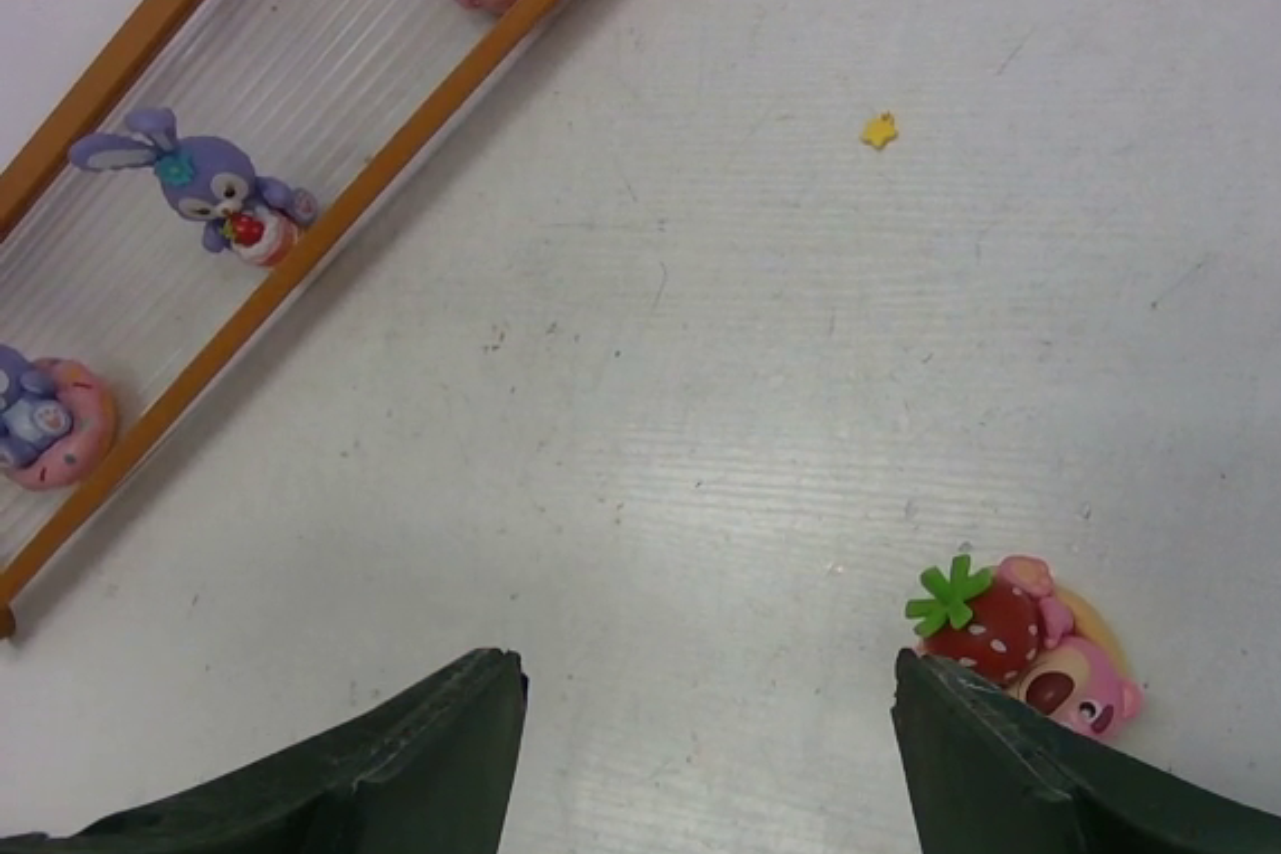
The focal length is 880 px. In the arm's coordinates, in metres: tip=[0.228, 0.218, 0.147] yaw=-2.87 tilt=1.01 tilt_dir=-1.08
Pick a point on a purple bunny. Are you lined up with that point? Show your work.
Purple bunny: at (211, 184)
Spot straight below the gripper: (849, 622)
Offset right in the image ≈ -0.247 m
Offset up in the image ≈ 0.172 m
Image right, in the arm's axes = (cos(yaw), sin(yaw)) = (cos(-2.87), sin(-2.87)) = (-0.963, -0.268)
Image up, in the arm's axes = (-sin(yaw), cos(yaw)) = (0.268, -0.963)
Move = offset right * image right + offset up * image up = -0.247 * (-0.963, -0.268) + 0.172 * (0.268, -0.963) = (0.284, -0.099) m
Goal = tip + move = (0.228, 0.218) + (0.284, -0.099) = (0.512, 0.119) m
Distance to move = sqrt(0.284^2 + (-0.099)^2) = 0.301 m
Lined up (within 0.02 m)? 0.301 >= 0.02, so no
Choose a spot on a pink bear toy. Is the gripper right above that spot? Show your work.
Pink bear toy: at (1076, 687)
Spot straight below the gripper: (849, 622)
Offset right in the image ≈ 0.067 m
Offset up in the image ≈ -0.016 m
Image right, in the arm's axes = (cos(yaw), sin(yaw)) = (cos(-2.87), sin(-2.87)) = (-0.963, -0.268)
Image up, in the arm's axes = (-sin(yaw), cos(yaw)) = (0.268, -0.963)
Move = offset right * image right + offset up * image up = 0.067 * (-0.963, -0.268) + (-0.016) * (0.268, -0.963) = (-0.069, -0.003) m
Goal = tip + move = (0.228, 0.218) + (-0.069, -0.003) = (0.159, 0.215) m
Distance to move = sqrt((-0.069)^2 + (-0.003)^2) = 0.069 m
Lined up (within 0.02 m)? 0.069 >= 0.02, so no
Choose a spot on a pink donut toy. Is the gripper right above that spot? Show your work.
Pink donut toy: at (72, 459)
Spot straight below the gripper: (849, 622)
Offset right in the image ≈ -0.344 m
Offset up in the image ≈ 0.069 m
Image right, in the arm's axes = (cos(yaw), sin(yaw)) = (cos(-2.87), sin(-2.87)) = (-0.963, -0.268)
Image up, in the arm's axes = (-sin(yaw), cos(yaw)) = (0.268, -0.963)
Move = offset right * image right + offset up * image up = -0.344 * (-0.963, -0.268) + 0.069 * (0.268, -0.963) = (0.350, 0.026) m
Goal = tip + move = (0.228, 0.218) + (0.350, 0.026) = (0.578, 0.244) m
Distance to move = sqrt(0.350^2 + 0.026^2) = 0.351 m
Lined up (within 0.02 m)? 0.351 >= 0.02, so no
